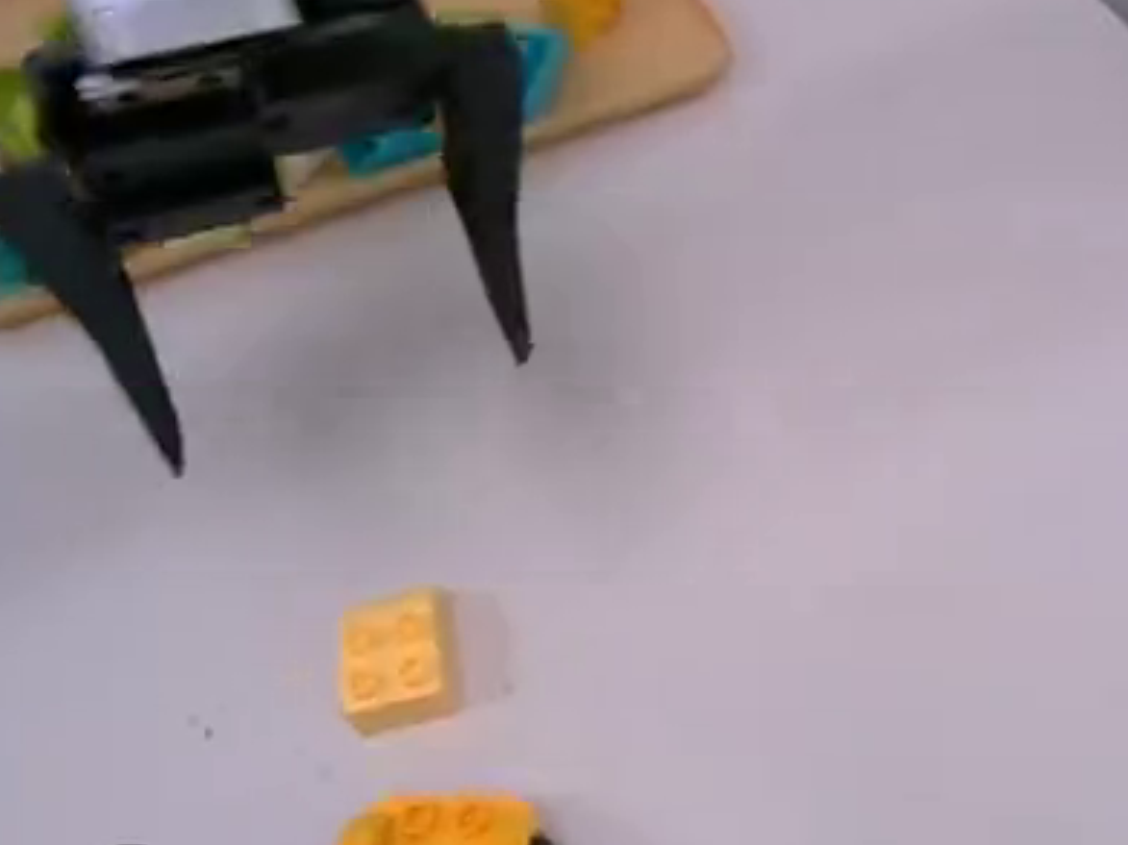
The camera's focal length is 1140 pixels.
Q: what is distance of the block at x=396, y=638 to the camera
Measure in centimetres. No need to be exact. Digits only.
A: 36
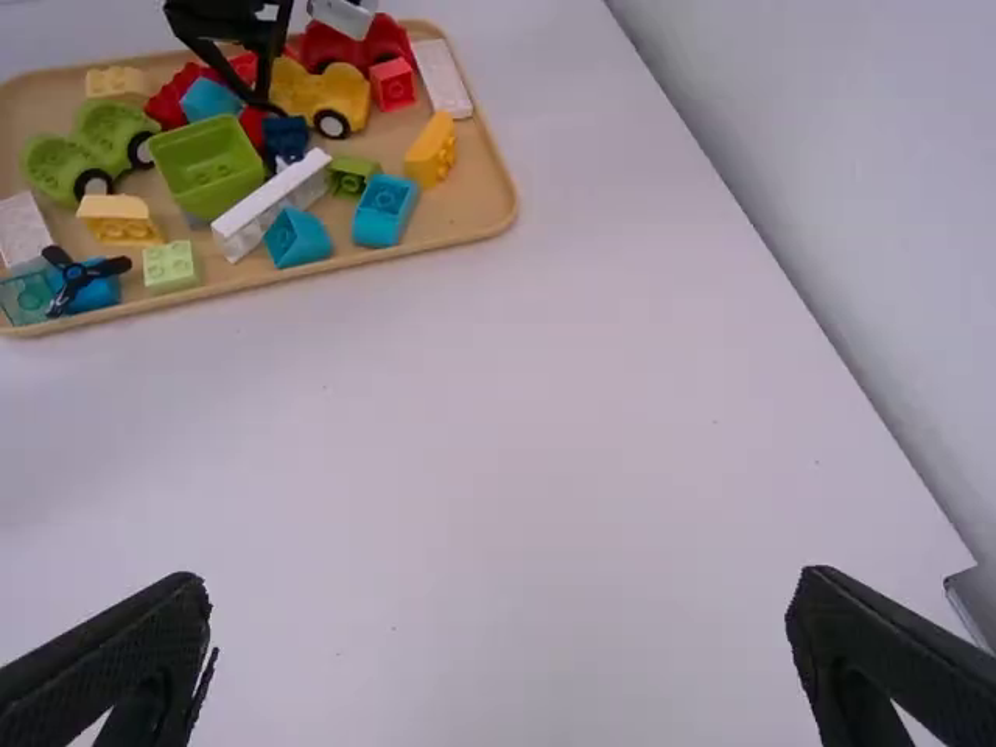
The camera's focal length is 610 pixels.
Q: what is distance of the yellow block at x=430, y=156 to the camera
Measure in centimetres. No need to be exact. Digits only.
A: 45
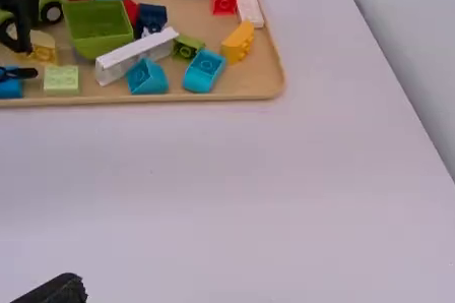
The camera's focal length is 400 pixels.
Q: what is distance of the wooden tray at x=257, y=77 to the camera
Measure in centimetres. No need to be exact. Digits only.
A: 50
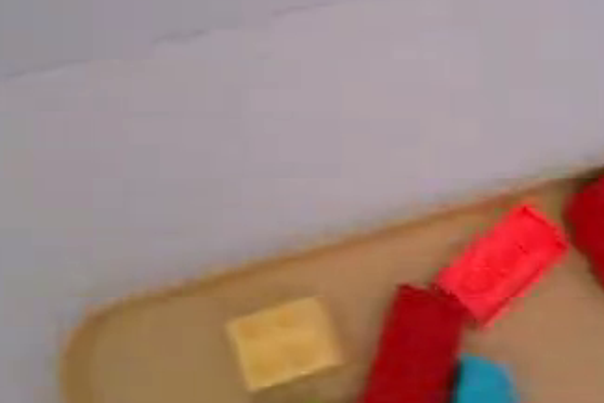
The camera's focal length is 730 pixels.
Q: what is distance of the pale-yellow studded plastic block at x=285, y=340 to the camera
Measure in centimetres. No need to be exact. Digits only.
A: 31
